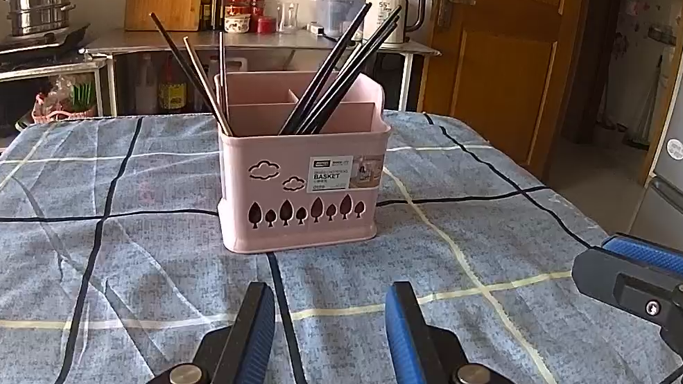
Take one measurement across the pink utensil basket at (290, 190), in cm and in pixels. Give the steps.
True size ≈ 14.4 cm
Opposite edges: (220, 161), (383, 164)
Apparent size = √((383 - 220)² + (164 - 161)²) = 163 px
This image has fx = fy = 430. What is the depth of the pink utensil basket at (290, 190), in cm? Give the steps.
Distance = focal length · true size / apparent size = 430 · 14.4 / 163 = 38.0 cm
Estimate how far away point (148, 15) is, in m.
1.467
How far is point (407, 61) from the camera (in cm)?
143.5
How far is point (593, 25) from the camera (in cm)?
258.7
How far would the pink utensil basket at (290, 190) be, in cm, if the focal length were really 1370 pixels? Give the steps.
Distance = focal length · true size / apparent size = 1370 · 14.4 / 163 = 121.0 cm
